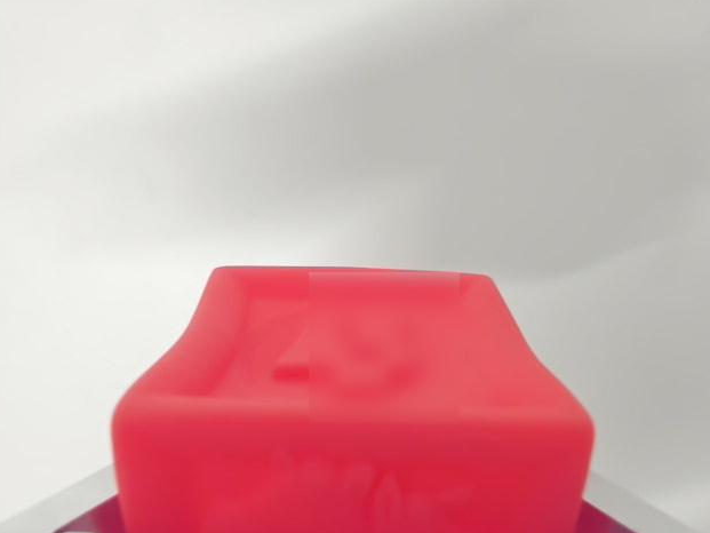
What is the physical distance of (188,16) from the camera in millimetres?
179

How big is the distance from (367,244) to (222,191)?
0.170 feet

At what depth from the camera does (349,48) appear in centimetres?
18.1

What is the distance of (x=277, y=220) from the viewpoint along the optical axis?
0.646 ft

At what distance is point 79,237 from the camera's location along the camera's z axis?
0.200 meters

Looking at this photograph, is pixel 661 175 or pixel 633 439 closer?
pixel 661 175

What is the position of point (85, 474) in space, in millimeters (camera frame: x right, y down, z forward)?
(-105, 81, 227)

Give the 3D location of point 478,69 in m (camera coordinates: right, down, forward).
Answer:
(0.039, -0.062, 0.182)

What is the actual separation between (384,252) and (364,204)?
18 mm

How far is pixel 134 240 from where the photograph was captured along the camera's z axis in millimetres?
200

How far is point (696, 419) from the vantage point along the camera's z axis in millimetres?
215

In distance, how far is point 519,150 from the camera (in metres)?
0.188

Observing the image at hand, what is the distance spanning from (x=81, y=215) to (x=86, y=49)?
2.09 inches

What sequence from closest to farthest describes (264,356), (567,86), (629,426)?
(264,356) → (567,86) → (629,426)

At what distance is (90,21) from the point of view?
0.180 meters

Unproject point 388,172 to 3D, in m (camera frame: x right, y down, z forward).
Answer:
(0.011, -0.031, 0.191)

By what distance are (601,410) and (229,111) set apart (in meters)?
0.169

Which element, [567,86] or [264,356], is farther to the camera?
[567,86]

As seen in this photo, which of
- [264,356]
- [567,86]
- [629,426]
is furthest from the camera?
[629,426]

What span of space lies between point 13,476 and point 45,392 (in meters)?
0.041

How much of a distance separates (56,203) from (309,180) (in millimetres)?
85

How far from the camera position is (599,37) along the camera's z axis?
0.178 meters

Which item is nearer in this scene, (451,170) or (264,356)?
(264,356)
